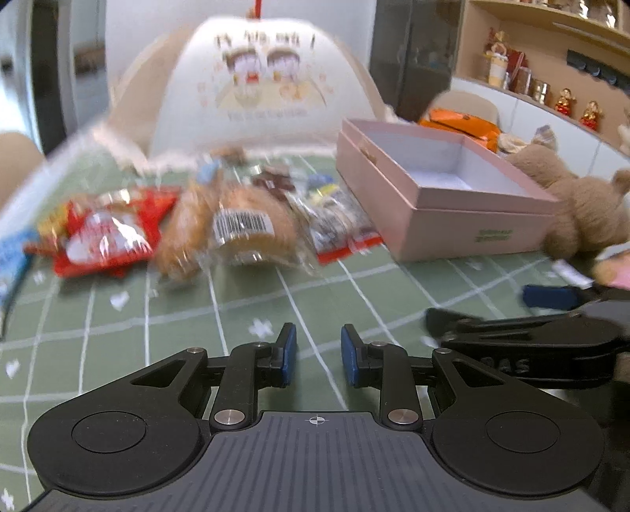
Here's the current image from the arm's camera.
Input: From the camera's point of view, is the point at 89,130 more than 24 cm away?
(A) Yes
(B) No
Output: (A) Yes
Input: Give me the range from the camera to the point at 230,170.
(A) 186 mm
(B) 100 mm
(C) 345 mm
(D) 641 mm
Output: (C) 345 mm
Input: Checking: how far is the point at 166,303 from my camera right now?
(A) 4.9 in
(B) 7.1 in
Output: (B) 7.1 in
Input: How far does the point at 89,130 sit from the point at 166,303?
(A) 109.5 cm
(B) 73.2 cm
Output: (B) 73.2 cm
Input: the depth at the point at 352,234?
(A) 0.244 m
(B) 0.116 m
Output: (A) 0.244 m
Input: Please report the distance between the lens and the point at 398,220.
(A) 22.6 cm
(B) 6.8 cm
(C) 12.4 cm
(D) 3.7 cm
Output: (A) 22.6 cm
